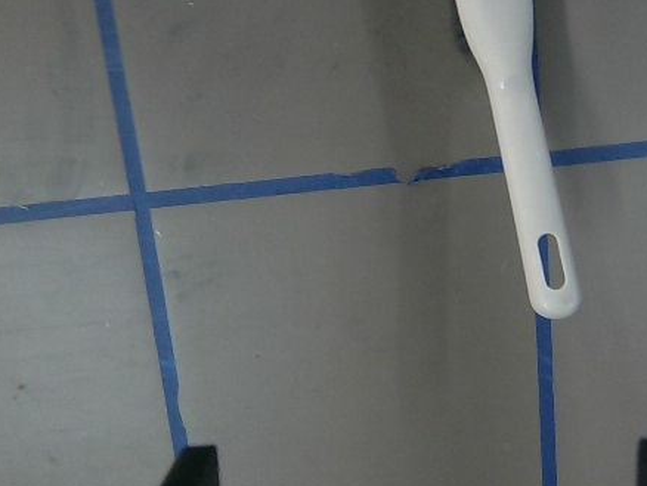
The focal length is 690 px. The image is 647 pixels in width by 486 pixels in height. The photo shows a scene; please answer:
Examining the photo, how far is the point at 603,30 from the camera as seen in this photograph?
14.93 inches

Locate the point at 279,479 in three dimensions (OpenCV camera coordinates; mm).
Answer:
(-28, 154, 458)

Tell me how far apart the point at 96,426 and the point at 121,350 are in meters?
0.054

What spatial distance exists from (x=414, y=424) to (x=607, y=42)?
264 millimetres

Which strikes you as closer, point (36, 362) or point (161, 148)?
point (161, 148)

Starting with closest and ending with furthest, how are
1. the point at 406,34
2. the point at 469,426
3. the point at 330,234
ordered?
1. the point at 406,34
2. the point at 330,234
3. the point at 469,426

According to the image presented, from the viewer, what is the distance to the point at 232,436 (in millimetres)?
451

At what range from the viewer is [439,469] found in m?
0.453

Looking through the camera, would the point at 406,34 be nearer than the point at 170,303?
Yes

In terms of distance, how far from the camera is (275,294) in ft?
1.397

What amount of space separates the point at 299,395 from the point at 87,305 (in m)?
0.141

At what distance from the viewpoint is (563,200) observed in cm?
40.5

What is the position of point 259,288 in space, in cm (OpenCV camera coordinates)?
(-3.9, 2.8, 42.5)

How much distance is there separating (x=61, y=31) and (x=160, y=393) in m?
0.224

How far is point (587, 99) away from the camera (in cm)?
39.0

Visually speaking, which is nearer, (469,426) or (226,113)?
(226,113)

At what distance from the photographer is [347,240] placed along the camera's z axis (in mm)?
416

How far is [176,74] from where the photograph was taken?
15.50 inches

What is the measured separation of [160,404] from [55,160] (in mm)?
163

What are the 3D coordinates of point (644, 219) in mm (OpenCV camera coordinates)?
(197, -14, 407)

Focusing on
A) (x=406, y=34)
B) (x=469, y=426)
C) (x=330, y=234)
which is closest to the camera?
(x=406, y=34)

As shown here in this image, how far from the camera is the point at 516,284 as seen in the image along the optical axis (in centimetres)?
42.0

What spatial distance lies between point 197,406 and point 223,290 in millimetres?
80
